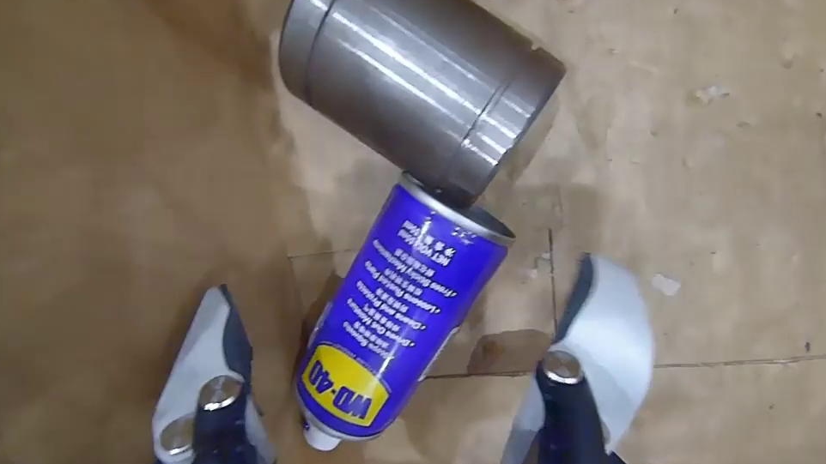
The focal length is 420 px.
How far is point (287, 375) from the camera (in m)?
0.170
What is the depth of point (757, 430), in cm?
15.8
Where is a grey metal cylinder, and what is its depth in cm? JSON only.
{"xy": [384, 50], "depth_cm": 10.2}
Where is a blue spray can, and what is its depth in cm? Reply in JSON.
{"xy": [426, 260], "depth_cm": 12.0}
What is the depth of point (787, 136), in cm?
13.1
